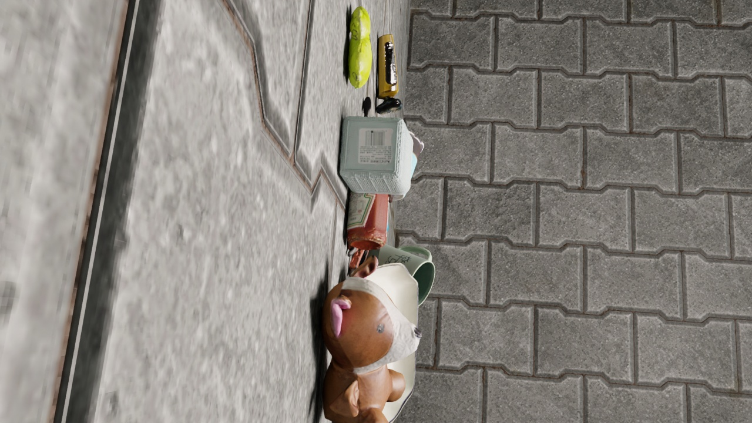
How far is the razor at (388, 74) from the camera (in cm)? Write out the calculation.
Edges: (388, 34), (388, 113)
Real size across the view ≈ 16.8 cm
Size in pixels = 113 − 34 = 79 px
Focal length ≈ 540 px
Depth = focal length × real size ÷ size in pixels = 540 × 16.8 ÷ 79 = 114.8 cm
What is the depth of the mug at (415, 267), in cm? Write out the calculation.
Edges: (370, 251), (422, 303)
Real size across the view ≈ 12.5 cm
Size in pixels = √((422 − 370)² + (303 − 251)²) = 74 px
Depth = focal length × real size ÷ size in pixels = 540 × 12.5 ÷ 74 = 91.2 cm
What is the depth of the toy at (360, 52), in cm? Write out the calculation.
Edges: (359, 6), (359, 88)
Real size across the view ≈ 10.7 cm
Size in pixels = 88 − 6 = 82 px
Depth = focal length × real size ÷ size in pixels = 540 × 10.7 ÷ 82 = 70.5 cm
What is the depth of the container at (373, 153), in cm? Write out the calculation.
Edges: (394, 118), (395, 199)
Real size across the view ≈ 10.9 cm
Size in pixels = √((395 − 394)² + (199 − 118)²) = 81 px
Depth = focal length × real size ÷ size in pixels = 540 × 10.9 ÷ 81 = 72.7 cm
